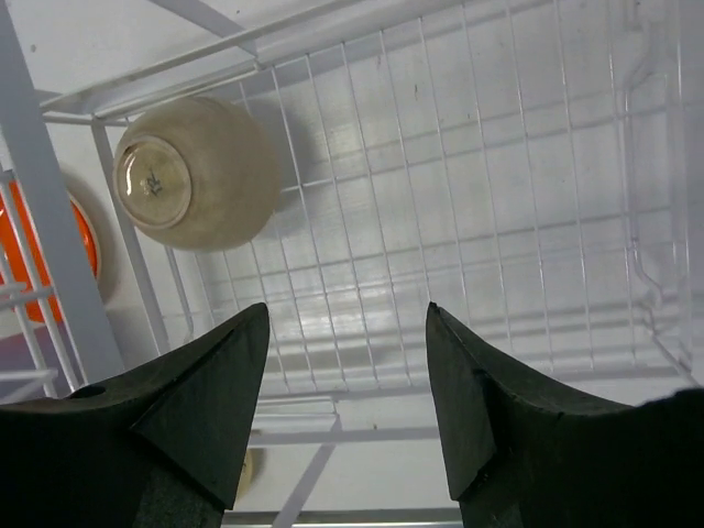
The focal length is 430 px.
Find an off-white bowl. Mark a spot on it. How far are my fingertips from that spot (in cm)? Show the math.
Where the fingertips would meet: pixel (344, 315), depth ≈ 14.9 cm
Off-white bowl: pixel (196, 165), depth ≈ 26.8 cm
Ahead = object depth - fingertip depth = 26.8 - 14.9 = 11.9 cm
Right of the fingertips ≈ -9.7 cm
Down from the fingertips ≈ -7.8 cm
Total distance = sqrt(ahead^2 + right^2 + down^2) = sqrt(11.9^2 + (-9.7)^2 + (-7.8)^2) = 17.2 cm
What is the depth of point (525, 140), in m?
0.31
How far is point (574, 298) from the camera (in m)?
0.33
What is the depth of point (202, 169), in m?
0.27
